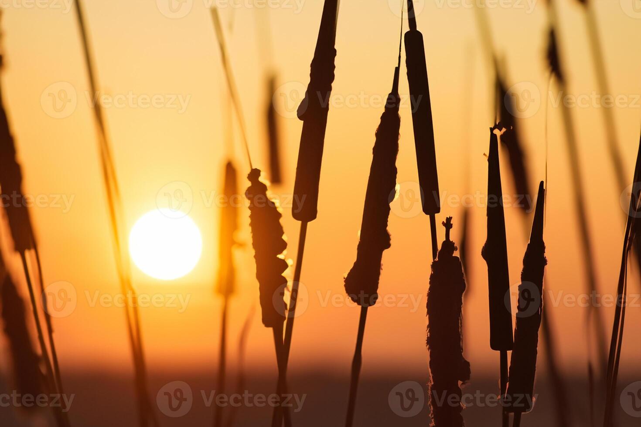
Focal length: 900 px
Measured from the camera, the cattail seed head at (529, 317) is 701 millimeters away.
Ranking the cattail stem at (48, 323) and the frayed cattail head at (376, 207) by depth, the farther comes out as the cattail stem.
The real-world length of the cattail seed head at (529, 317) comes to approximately 178 millimeters.
